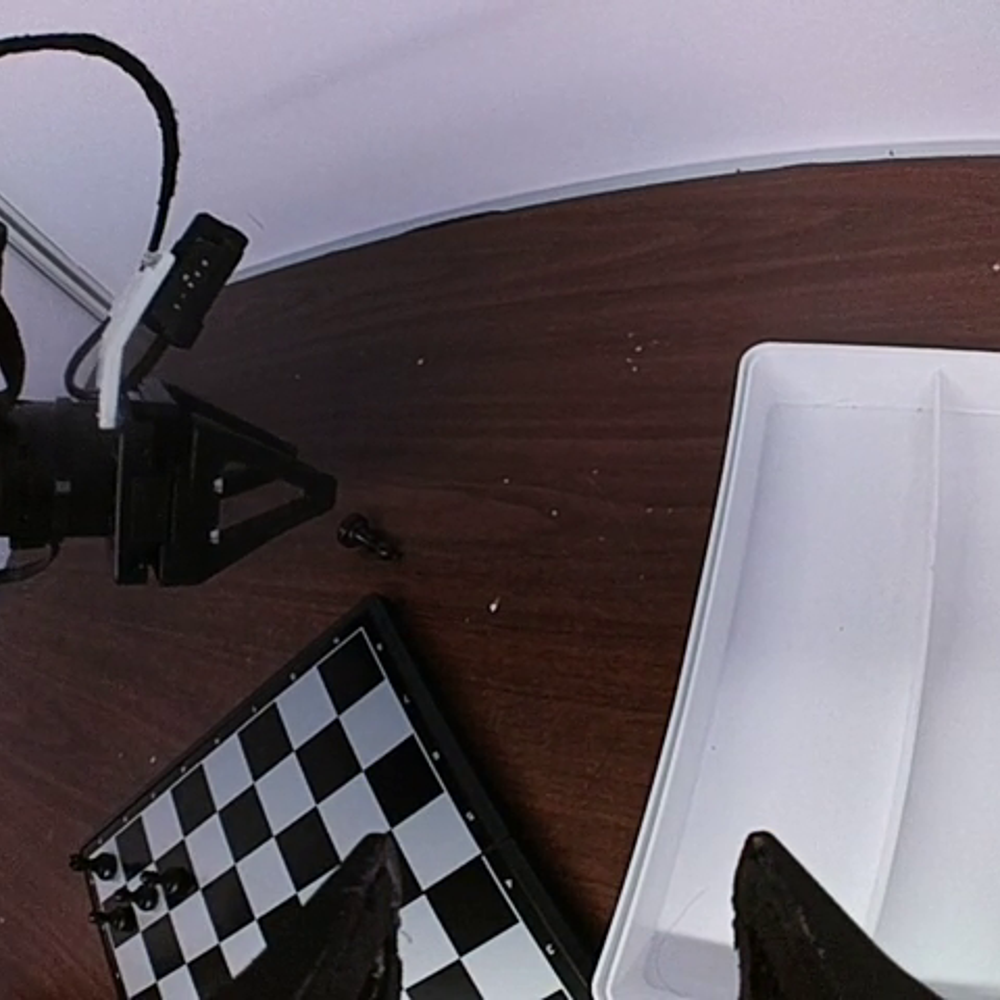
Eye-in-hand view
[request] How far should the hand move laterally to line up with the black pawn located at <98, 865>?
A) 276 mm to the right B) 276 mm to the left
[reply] B
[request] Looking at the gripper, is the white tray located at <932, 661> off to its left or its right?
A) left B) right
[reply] B
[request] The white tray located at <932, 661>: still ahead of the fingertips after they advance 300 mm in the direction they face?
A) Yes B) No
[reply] B
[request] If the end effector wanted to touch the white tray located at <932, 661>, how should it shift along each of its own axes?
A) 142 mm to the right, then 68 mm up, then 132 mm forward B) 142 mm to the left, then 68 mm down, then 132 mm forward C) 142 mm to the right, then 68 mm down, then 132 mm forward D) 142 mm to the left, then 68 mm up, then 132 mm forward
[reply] C
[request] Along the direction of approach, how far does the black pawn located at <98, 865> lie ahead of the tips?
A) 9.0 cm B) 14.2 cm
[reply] B
